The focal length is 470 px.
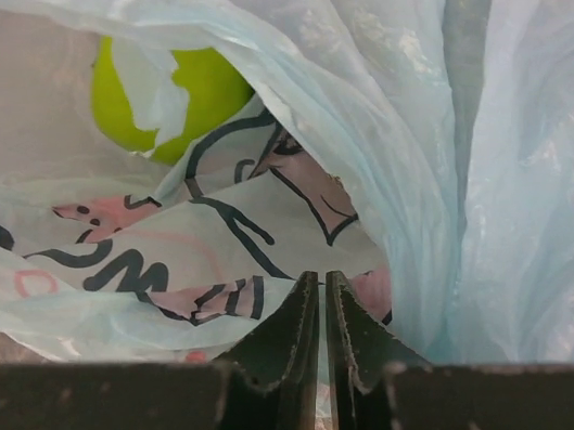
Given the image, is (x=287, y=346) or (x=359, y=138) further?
(x=359, y=138)

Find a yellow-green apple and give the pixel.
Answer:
(194,90)

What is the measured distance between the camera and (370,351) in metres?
0.082

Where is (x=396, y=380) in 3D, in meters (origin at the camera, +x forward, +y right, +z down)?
(0.033, 0.008, 0.012)

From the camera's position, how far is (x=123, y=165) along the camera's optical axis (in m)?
0.238

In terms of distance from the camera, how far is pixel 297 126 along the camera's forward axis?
14.6 centimetres

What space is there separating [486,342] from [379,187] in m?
0.057

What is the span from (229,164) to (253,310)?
7.4 centimetres

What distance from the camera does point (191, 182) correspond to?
22.0cm

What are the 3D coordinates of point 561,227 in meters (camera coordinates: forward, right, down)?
(0.144, 0.089, 0.004)

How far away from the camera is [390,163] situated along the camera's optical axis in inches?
5.37

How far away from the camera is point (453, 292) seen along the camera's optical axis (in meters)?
0.135

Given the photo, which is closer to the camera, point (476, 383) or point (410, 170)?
point (476, 383)

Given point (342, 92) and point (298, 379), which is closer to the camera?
point (298, 379)

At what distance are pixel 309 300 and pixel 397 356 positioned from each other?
0.122ft

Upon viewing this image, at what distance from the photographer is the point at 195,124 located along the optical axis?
216 mm

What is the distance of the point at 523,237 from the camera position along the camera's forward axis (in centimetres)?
14.1

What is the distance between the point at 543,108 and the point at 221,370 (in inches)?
6.01

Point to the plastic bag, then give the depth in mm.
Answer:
(541, 160), 148 mm
